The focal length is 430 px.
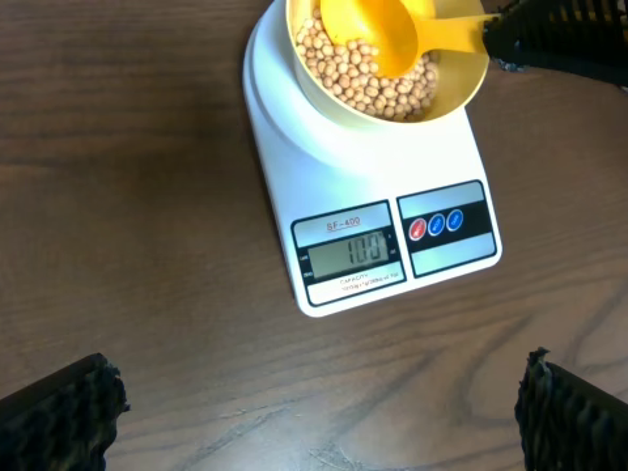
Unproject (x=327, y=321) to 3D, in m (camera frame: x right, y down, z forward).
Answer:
(0.009, 0.056, 0.278)

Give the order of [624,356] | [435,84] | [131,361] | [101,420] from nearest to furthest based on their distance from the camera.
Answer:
[101,420] < [131,361] < [435,84] < [624,356]

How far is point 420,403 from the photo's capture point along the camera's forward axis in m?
0.282

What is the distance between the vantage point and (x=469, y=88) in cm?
23.9

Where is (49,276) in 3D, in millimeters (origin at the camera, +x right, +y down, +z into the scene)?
(-154, 24, 250)

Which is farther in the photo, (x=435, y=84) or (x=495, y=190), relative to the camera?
(x=495, y=190)

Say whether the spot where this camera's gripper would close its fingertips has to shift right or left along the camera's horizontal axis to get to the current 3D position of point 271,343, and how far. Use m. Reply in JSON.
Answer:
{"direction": "left", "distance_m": 0.028}

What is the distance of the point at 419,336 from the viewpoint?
0.949 feet

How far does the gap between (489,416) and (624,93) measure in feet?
1.000

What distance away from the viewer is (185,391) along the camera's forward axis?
9.99 inches

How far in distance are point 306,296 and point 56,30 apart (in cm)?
23.4

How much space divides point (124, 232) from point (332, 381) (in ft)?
0.525

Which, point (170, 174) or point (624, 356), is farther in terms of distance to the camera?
point (624, 356)

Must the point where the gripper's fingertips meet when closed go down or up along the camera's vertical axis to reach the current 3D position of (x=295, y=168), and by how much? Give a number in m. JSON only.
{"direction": "up", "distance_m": 0.076}

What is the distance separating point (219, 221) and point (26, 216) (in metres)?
0.111

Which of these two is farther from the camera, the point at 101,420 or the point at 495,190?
the point at 495,190

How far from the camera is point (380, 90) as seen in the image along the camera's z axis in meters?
0.255

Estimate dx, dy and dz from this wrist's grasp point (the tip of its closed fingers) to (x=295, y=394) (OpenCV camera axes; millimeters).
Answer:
(-13, 66, 171)

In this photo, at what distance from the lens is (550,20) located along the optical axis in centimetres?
17.1

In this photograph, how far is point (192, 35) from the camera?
29.4 cm

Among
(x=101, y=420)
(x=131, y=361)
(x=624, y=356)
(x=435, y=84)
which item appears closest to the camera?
(x=101, y=420)

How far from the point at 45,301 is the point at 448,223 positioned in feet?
0.834

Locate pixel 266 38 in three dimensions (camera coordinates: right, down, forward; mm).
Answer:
(-29, -122, 263)

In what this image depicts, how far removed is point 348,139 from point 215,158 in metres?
0.090

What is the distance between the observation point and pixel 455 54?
0.856 feet

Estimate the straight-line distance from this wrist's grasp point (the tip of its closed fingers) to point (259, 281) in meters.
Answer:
0.182

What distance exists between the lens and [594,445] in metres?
0.073
